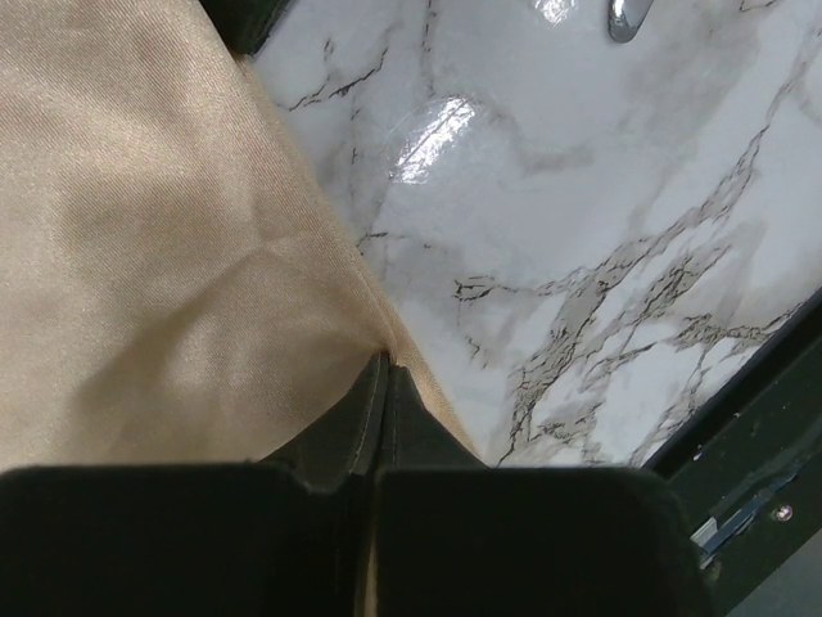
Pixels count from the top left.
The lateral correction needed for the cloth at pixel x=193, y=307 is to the left.
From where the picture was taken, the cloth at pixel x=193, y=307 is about 0.136 m away.
